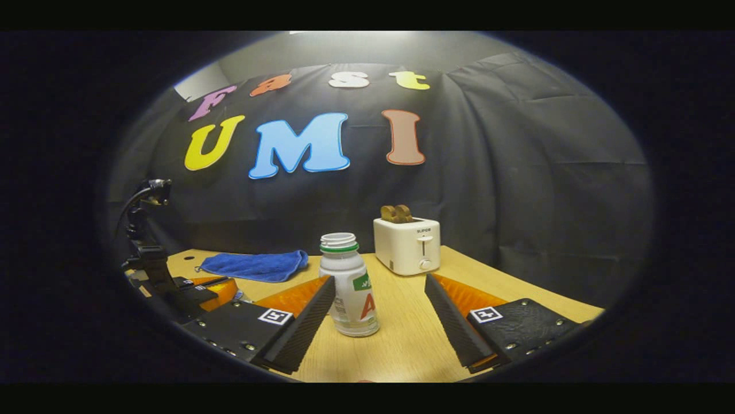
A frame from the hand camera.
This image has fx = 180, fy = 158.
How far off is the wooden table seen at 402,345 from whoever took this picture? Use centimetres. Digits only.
17.6
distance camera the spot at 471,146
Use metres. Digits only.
0.594
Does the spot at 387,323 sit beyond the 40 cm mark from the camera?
Nope.
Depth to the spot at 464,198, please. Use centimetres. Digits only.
61.9
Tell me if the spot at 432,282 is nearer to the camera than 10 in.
Yep.
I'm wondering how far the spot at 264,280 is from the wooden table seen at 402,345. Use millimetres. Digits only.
399
